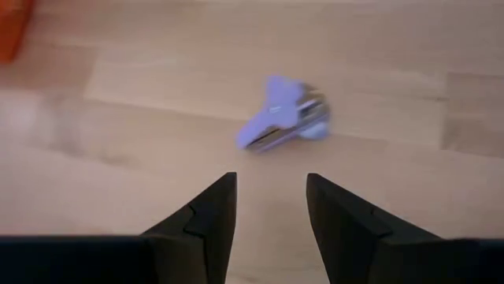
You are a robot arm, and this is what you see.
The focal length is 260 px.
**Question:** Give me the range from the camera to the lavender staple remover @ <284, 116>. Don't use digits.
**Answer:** Fourteen centimetres

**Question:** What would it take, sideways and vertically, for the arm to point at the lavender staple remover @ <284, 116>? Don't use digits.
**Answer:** Right by one centimetre; up by two centimetres

